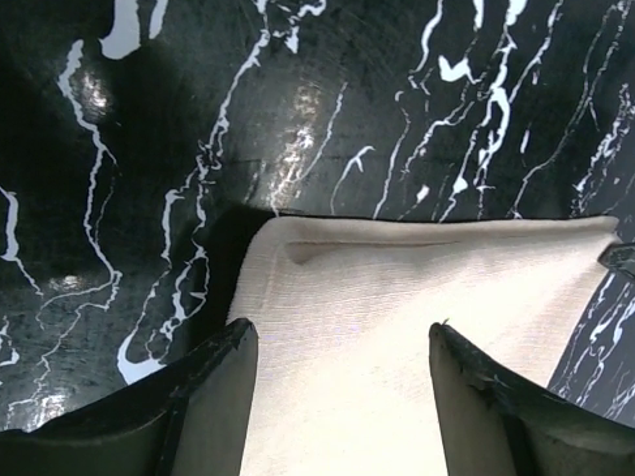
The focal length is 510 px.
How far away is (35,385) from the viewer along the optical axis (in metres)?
0.15

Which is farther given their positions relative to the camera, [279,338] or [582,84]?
[582,84]

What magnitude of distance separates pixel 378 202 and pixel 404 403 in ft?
0.40

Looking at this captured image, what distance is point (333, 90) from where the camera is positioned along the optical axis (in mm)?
162

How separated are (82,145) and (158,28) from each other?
1.36 inches

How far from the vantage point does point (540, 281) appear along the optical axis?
27.3cm

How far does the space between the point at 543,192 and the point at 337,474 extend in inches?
7.16

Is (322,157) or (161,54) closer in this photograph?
(161,54)

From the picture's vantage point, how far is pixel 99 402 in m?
0.09

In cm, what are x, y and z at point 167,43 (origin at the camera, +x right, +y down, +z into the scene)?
(-3.7, -4.8, 13.1)

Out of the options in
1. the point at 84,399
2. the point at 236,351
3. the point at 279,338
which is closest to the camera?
the point at 236,351

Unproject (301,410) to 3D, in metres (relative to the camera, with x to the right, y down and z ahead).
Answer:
(-0.007, 0.075, 0.218)

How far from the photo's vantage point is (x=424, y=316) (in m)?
0.23

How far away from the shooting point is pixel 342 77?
0.16 metres

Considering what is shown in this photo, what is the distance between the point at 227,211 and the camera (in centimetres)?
16.2

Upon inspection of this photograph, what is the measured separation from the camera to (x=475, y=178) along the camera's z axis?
21.7 centimetres

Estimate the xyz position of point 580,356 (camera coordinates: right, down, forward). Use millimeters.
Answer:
(210, 94, 386)

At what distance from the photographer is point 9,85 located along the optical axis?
0.389ft

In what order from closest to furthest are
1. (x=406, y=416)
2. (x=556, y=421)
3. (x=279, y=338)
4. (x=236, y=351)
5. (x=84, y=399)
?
(x=556, y=421) → (x=236, y=351) → (x=84, y=399) → (x=279, y=338) → (x=406, y=416)

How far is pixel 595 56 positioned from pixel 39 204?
22.6 centimetres

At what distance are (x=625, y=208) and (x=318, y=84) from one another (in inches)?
9.66

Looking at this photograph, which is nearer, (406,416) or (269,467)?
(269,467)

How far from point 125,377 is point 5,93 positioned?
0.09 metres
